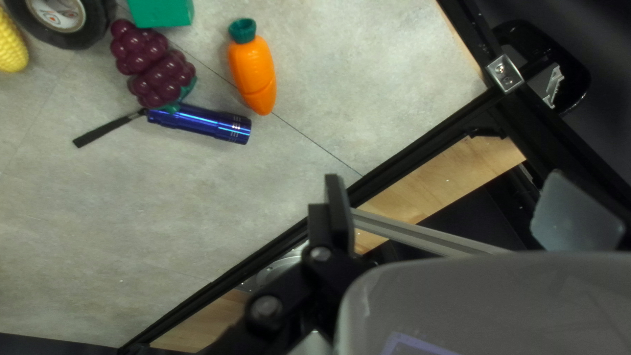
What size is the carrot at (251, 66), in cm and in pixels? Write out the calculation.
Real size: about 7.9 cm
Edge pixels: (240, 19), (264, 115)
Apparent size = sqrt((264 - 240)^2 + (115 - 19)^2) = 99 px
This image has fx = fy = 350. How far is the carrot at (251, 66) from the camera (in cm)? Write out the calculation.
Depth = focal length * real size / apparent size = 350 * 7.9 / 99 = 27.9 cm
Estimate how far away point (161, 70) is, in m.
0.252
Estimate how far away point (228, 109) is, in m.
0.328
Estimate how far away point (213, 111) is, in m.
0.326
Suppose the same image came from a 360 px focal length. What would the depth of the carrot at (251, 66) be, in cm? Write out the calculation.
Depth = focal length * real size / apparent size = 360 * 7.9 / 99 = 28.7 cm
